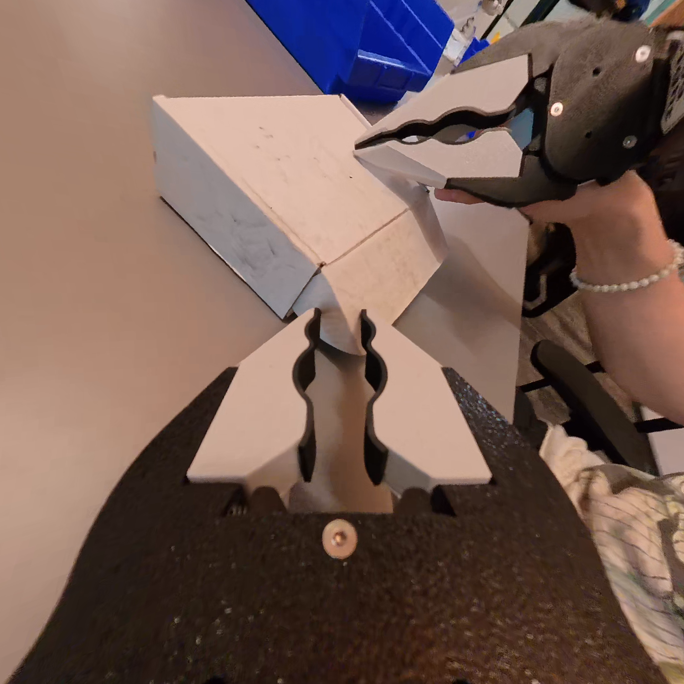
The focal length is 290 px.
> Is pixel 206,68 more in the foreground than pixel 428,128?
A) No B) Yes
A
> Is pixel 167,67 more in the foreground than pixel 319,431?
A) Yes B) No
B
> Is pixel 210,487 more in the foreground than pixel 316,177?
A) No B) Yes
B
